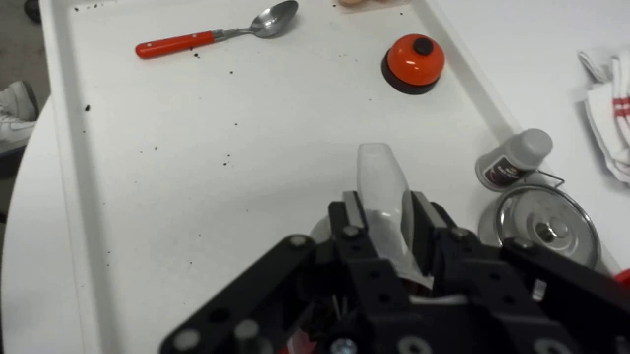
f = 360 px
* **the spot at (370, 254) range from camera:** 113 millimeters
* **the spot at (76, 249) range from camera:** 314 millimeters
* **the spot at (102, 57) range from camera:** 401 millimeters
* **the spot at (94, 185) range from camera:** 346 millimeters
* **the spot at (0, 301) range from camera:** 309 millimeters
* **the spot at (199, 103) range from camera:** 392 millimeters
